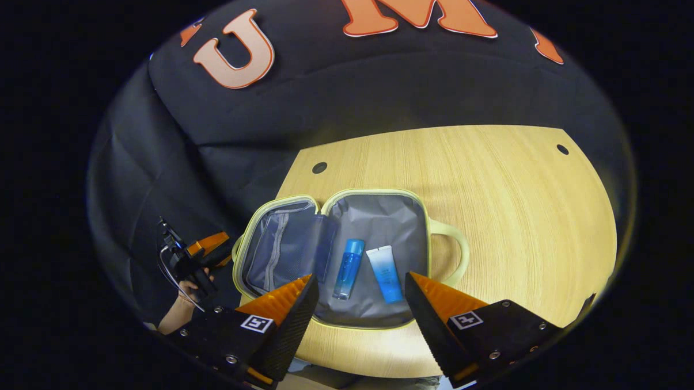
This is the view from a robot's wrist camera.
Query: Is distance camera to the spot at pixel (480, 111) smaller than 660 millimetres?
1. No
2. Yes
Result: 2.
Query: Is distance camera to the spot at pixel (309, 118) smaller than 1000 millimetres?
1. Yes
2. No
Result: 1.
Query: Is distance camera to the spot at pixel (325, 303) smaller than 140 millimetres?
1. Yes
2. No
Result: 2.
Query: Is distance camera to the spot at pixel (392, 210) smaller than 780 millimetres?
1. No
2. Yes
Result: 2.
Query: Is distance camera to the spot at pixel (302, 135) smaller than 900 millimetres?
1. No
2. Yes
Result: 2.
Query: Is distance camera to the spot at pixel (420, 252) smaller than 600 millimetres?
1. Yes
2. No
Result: 1.
